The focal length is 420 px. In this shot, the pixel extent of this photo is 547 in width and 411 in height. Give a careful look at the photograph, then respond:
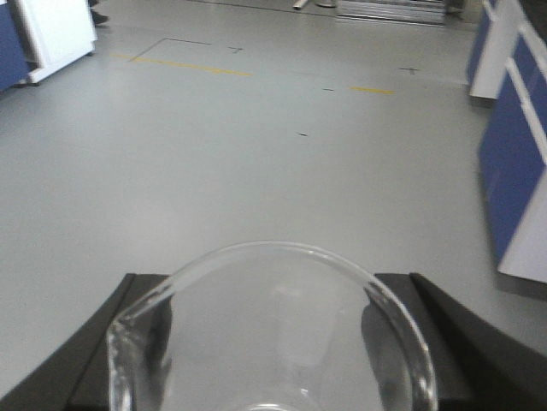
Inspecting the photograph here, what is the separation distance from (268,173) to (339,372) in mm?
1603

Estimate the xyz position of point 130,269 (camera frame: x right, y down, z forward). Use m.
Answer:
(-0.491, 0.268, 1.477)

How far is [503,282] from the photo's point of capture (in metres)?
1.507

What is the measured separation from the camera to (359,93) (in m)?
2.708

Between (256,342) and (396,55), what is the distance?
319.9 cm

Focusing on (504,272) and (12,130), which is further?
(12,130)

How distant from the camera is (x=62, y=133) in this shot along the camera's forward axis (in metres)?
2.239

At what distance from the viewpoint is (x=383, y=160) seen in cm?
210.4

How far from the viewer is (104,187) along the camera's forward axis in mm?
1878

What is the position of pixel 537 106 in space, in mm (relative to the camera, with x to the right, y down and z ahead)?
(830, -268, 1337)

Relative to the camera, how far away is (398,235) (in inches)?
66.27

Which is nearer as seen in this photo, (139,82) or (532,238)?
(532,238)

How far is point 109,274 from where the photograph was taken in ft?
4.892

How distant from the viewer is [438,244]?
5.414 feet

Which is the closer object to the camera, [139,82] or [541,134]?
[541,134]

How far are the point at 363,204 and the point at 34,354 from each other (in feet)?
4.278

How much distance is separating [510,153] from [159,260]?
133.1 cm

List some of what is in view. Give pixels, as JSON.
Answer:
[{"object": "beaker", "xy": [275, 250]}]
